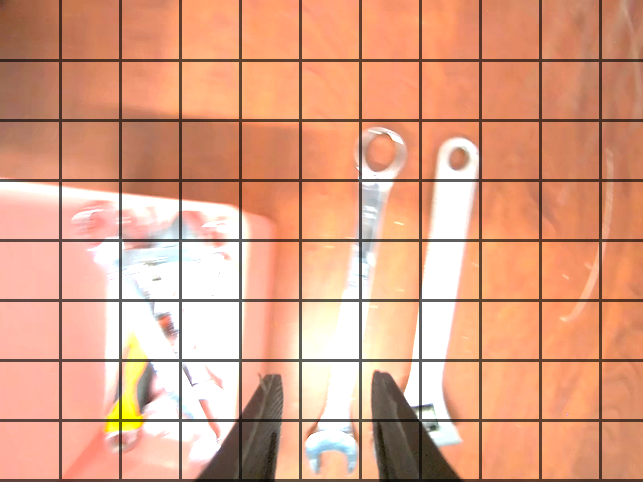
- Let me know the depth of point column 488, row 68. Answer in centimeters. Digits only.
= 18.5
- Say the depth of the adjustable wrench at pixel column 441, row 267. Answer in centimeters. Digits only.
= 19.4
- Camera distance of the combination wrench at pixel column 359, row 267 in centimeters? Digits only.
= 20.6
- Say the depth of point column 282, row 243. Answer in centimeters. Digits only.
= 21.4
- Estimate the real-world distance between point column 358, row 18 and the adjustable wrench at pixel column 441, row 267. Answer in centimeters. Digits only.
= 17.7
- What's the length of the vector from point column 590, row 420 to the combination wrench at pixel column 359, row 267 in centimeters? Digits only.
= 21.1
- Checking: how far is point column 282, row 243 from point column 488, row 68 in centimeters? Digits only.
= 19.0
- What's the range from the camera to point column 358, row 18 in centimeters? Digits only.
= 19.2
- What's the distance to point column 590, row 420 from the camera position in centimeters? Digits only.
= 20.1
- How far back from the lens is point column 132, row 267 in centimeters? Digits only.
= 21.7
